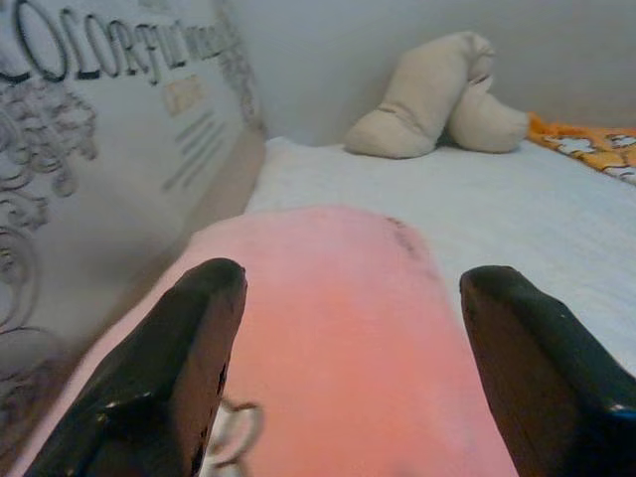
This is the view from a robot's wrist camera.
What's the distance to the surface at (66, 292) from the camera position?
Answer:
29.6 cm
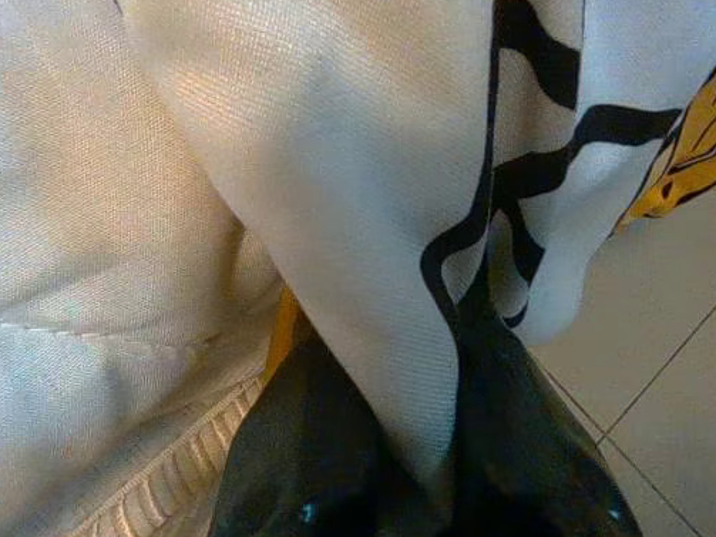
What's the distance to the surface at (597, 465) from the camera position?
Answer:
6.2 cm
